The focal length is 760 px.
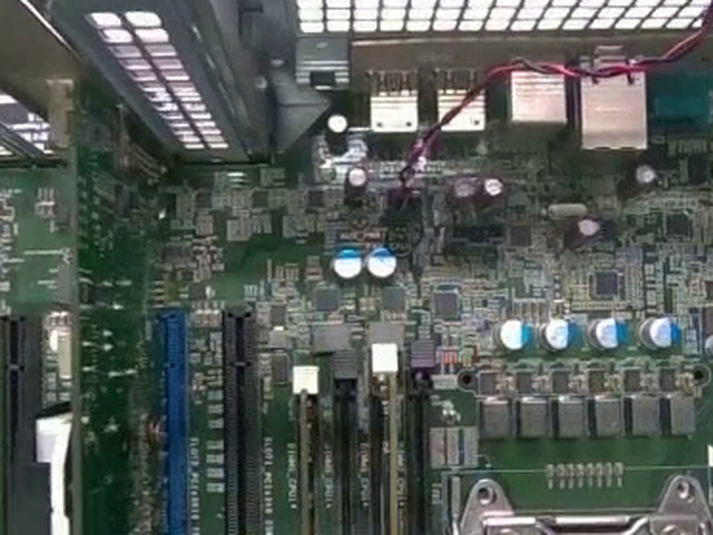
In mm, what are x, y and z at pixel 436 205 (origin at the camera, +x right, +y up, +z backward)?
(23, 17, -217)

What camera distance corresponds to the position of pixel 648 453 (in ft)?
0.693

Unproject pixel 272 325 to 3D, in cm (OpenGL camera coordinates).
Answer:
(-2.4, -1.7, -21.4)

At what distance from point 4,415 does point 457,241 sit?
0.445ft

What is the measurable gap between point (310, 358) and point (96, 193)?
0.265 feet

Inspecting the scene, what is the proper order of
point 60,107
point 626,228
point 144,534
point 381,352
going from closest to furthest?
point 60,107, point 144,534, point 381,352, point 626,228

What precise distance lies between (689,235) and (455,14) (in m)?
0.097

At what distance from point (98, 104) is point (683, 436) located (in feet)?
0.576

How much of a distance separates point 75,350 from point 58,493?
1.09 inches

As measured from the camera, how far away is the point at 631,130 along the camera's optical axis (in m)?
0.192

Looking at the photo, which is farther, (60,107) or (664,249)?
(664,249)

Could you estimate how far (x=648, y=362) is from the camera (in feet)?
0.703

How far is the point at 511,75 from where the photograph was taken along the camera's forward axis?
19.5 centimetres

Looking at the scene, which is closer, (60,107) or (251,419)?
(60,107)

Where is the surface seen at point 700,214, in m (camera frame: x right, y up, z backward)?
(0.099, 0.015, -0.220)

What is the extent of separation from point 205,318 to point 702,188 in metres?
0.147

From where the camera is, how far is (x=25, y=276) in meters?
0.214

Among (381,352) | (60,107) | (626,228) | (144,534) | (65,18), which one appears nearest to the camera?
(65,18)

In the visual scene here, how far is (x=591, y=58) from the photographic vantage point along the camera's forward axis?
0.639ft

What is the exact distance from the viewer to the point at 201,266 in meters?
0.215

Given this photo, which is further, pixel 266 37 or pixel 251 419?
pixel 251 419

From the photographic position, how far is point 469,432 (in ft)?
0.693

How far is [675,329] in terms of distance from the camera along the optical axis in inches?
8.17
